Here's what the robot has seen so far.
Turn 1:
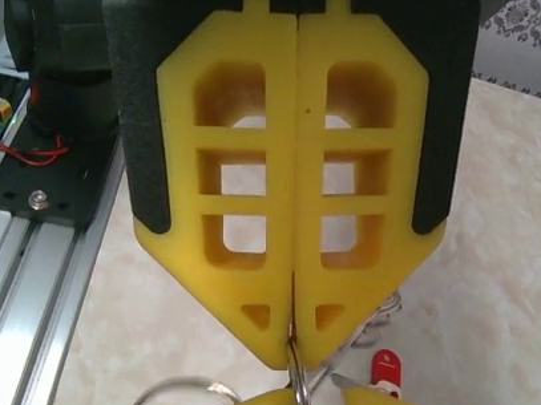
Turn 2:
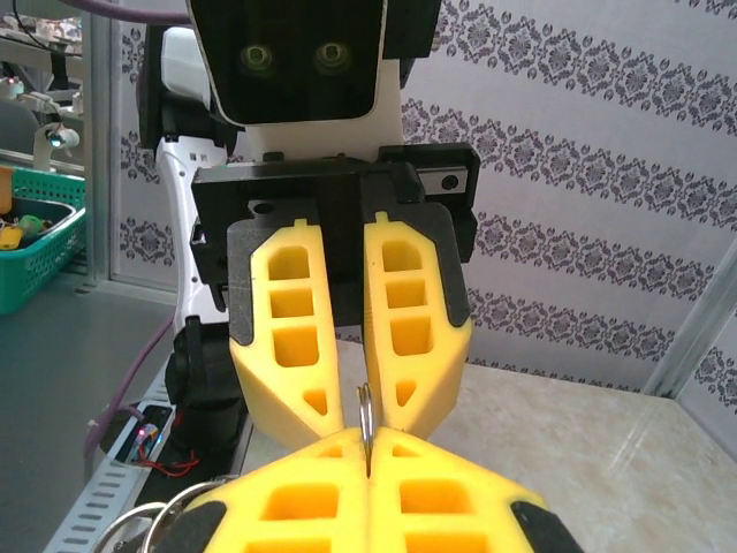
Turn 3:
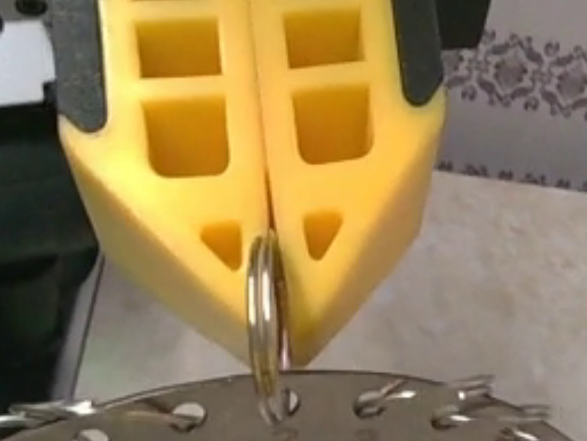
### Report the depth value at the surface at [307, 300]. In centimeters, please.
11.3 cm

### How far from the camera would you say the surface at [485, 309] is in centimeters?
60.0 cm

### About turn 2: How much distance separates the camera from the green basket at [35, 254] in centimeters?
55.6 cm

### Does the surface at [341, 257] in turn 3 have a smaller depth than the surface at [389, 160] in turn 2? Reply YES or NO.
YES

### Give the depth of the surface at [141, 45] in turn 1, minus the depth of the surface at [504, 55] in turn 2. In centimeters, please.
-54.0 cm

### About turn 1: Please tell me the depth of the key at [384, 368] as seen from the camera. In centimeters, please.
36.9 cm

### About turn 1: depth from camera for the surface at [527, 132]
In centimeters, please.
62.6 cm

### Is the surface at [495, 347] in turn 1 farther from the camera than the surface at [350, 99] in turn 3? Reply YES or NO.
YES

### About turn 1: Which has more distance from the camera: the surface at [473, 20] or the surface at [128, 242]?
the surface at [128, 242]

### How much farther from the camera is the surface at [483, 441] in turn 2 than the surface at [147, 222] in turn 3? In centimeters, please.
46.7 cm

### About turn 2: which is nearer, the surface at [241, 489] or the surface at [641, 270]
the surface at [241, 489]

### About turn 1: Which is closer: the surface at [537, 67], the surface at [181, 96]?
the surface at [181, 96]

